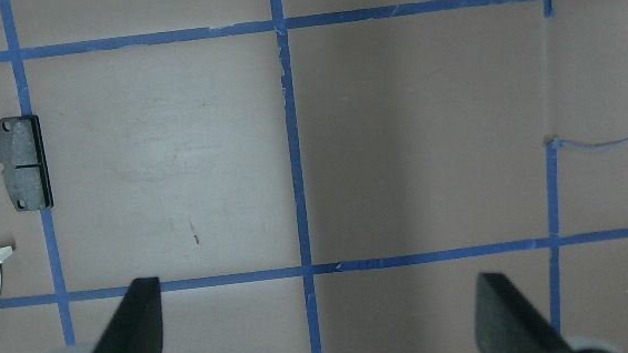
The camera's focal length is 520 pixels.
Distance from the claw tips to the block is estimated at fifteen inches.
